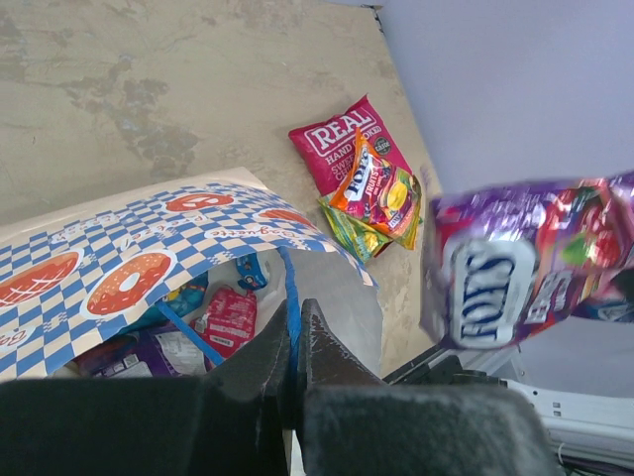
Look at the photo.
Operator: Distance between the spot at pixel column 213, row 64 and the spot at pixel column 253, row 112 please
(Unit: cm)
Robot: Straight line: 9.2 cm.
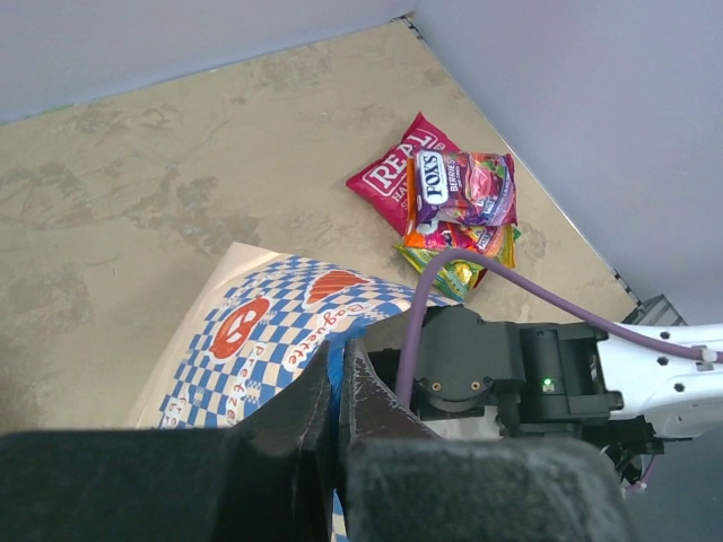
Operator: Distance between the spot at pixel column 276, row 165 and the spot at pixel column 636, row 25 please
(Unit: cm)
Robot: Straight line: 55.3 cm.
